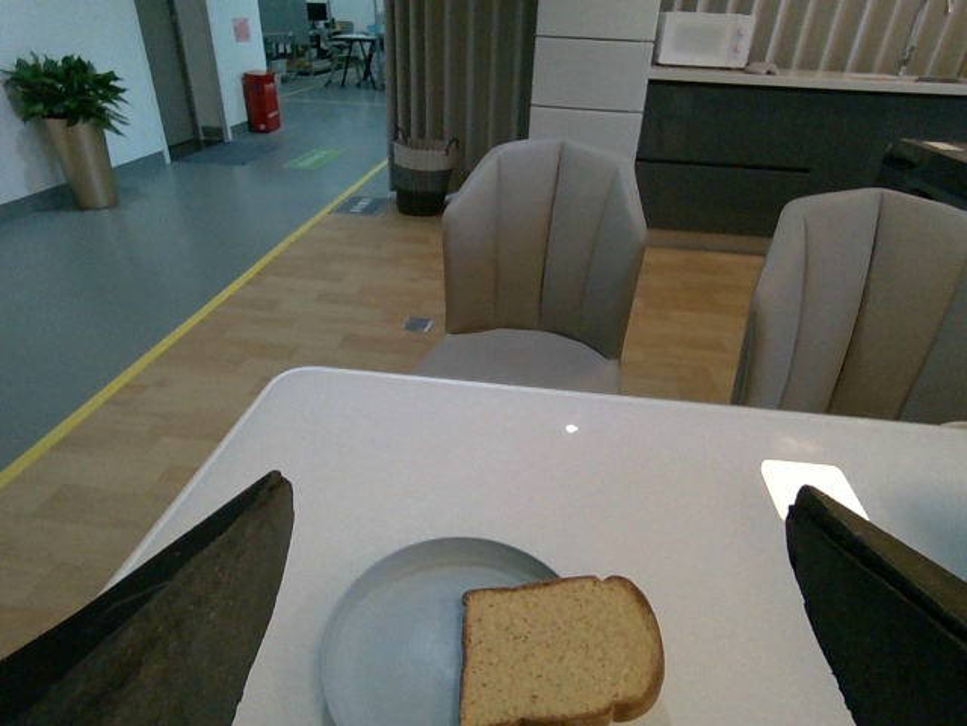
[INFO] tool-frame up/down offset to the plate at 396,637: 33.2 cm down
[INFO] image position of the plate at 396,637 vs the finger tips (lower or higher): lower
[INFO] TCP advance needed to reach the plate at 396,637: 21.6 cm
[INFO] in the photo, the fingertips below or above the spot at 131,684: above
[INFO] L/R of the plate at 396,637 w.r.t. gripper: left
